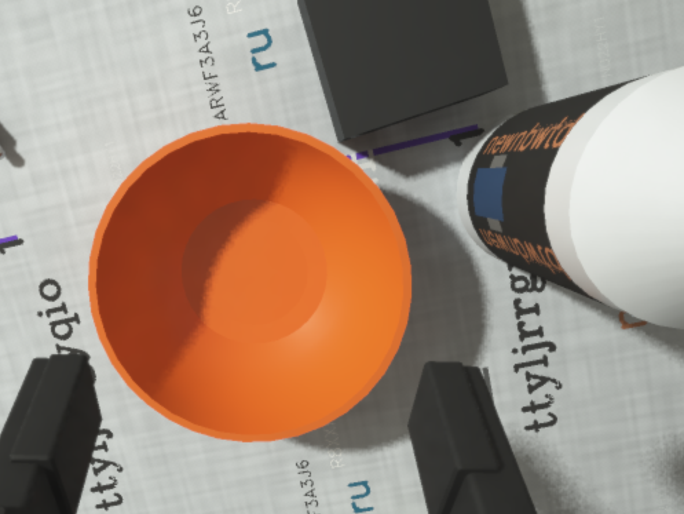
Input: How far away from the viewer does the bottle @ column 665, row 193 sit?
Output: The bottle @ column 665, row 193 sits about 0.137 m away.
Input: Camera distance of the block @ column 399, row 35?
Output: 0.212 m from the camera.
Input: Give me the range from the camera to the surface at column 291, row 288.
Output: That's 0.248 m.
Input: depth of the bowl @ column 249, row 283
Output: 0.246 m.
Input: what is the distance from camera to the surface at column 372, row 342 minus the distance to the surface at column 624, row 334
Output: Roughly -0.041 m.
